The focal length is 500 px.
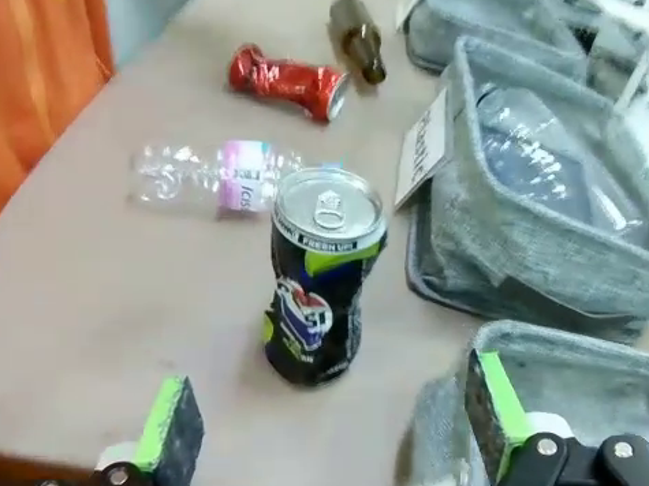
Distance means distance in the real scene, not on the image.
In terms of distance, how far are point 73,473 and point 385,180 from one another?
1.161ft

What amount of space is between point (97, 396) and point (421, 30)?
558 mm

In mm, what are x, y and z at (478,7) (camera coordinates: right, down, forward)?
(272, -414, 777)

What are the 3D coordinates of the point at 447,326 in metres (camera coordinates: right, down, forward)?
(0.091, 0.062, 0.357)

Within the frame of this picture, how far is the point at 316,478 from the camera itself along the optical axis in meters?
0.271

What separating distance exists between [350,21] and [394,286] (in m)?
0.375

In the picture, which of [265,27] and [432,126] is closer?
[432,126]

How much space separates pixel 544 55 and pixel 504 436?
587mm

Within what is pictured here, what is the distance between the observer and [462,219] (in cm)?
33.0

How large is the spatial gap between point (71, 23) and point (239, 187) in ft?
0.925

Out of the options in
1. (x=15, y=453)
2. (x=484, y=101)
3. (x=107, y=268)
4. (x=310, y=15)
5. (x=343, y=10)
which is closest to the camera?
(x=15, y=453)

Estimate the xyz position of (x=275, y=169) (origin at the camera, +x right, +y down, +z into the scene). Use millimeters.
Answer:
(-38, -56, 378)

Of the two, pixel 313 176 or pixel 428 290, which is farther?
pixel 428 290

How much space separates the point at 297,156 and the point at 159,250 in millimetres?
164

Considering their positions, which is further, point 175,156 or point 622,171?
point 622,171

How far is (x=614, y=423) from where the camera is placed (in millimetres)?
305

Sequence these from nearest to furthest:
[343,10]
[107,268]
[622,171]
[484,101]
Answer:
[107,268] → [622,171] → [484,101] → [343,10]

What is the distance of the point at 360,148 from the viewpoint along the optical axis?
484 millimetres

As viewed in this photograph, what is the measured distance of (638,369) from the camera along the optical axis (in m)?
0.282

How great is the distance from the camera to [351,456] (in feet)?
0.928

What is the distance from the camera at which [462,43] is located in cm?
47.0

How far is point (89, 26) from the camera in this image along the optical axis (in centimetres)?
47.1

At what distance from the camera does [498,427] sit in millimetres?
104
